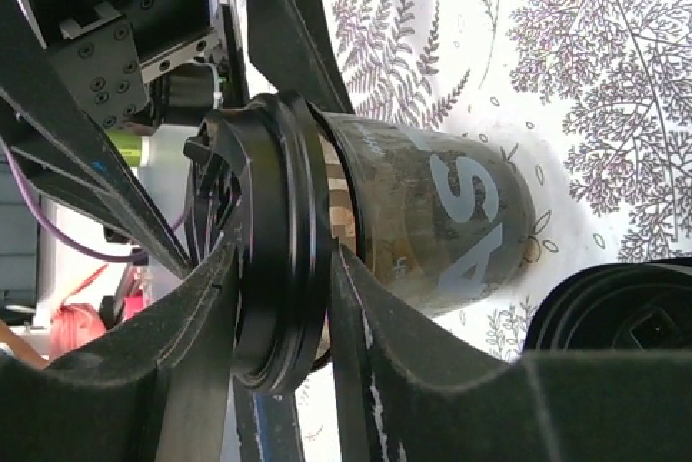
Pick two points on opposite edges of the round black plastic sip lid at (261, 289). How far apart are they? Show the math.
Physical span: about 7.8 cm
Endpoints: (250, 104), (268, 391)
Span in the image = sqrt((268 - 250)^2 + (391 - 104)^2) = 288 px
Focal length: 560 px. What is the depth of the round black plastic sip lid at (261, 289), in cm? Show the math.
Distance from the camera = focal length * physical span / span in the image = 560 * 7.8 / 288 = 15.2 cm
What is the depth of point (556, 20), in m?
0.201
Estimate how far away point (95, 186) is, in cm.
19.6
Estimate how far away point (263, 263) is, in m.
0.136
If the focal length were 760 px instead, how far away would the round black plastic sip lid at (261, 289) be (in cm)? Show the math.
Distance from the camera = focal length * physical span / span in the image = 760 * 7.8 / 288 = 20.6 cm
